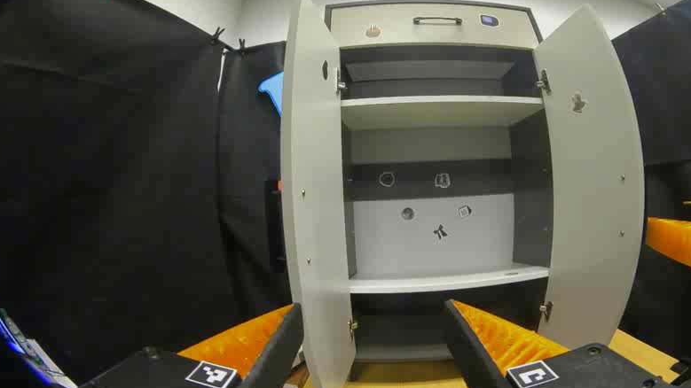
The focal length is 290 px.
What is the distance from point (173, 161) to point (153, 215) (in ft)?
0.747

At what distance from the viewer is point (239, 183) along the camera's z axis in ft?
3.491

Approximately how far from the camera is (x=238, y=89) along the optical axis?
1.081 metres

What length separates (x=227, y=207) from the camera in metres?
1.063

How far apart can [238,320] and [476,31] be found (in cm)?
136.1

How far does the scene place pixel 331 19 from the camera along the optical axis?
1.622 feet

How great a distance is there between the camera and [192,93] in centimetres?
93.6

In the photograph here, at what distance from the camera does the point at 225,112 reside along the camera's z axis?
1.082 meters

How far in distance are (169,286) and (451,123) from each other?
3.467 feet

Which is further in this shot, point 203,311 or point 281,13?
point 281,13

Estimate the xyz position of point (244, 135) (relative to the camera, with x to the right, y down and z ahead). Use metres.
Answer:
(-0.412, -0.259, 1.073)

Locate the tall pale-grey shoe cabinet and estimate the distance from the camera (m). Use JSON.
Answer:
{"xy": [436, 154], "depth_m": 0.719}

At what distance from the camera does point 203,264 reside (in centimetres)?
95.3

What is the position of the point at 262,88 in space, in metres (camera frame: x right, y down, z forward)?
(-0.359, -0.492, 1.072)

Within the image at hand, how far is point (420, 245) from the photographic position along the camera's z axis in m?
0.724

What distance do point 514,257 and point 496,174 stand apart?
0.274 metres
